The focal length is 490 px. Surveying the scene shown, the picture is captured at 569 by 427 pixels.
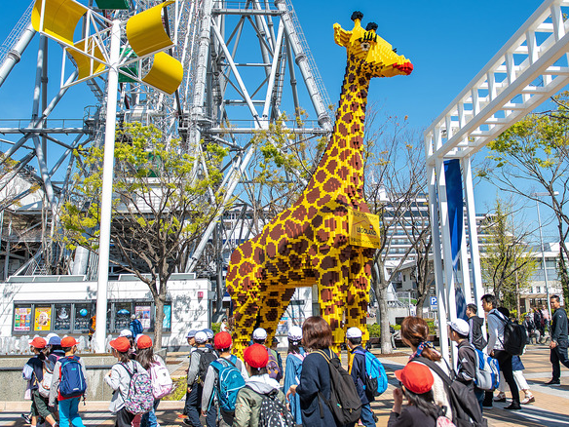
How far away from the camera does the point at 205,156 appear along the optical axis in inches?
842

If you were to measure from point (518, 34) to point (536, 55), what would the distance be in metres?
0.48

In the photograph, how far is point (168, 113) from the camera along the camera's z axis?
1058 inches

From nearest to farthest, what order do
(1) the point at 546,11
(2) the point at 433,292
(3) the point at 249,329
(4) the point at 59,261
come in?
1. (1) the point at 546,11
2. (3) the point at 249,329
3. (4) the point at 59,261
4. (2) the point at 433,292

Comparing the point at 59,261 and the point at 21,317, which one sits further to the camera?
the point at 59,261

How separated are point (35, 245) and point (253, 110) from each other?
2488 centimetres

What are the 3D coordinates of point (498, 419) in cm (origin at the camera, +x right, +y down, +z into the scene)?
(323, 312, 733)

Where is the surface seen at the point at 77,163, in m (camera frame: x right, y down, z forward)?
(-8.55, -2.08, 20.58)

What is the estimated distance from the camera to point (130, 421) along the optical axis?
5854 millimetres

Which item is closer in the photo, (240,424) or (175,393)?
(240,424)

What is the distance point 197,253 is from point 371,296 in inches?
680

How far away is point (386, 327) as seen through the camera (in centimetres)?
1917

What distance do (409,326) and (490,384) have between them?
2.97 meters

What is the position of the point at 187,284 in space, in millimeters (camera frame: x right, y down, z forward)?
(-4454, 3252, 22753)

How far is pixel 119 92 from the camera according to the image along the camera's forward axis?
1220 inches

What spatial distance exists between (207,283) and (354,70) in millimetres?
16417

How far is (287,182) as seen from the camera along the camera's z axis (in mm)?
20567

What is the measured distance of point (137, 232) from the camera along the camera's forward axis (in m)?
19.3

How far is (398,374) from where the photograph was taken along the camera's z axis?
3795 millimetres

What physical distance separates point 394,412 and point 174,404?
20.8 ft

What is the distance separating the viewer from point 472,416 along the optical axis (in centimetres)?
386

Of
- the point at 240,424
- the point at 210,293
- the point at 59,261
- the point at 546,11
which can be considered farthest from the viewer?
the point at 59,261

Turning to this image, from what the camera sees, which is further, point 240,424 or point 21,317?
point 21,317
